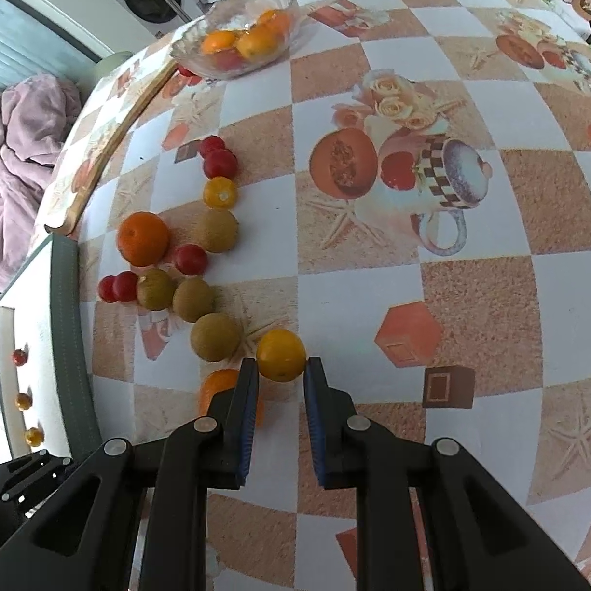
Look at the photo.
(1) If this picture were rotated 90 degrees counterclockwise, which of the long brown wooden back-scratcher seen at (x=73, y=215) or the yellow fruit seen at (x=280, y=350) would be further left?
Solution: the long brown wooden back-scratcher
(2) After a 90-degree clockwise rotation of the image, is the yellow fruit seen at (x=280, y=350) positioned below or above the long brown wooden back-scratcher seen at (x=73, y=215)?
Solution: below
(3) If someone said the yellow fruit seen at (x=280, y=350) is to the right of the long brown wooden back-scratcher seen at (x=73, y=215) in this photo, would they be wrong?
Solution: no
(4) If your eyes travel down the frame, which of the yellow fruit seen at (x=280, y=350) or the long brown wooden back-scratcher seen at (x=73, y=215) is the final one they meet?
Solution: the yellow fruit
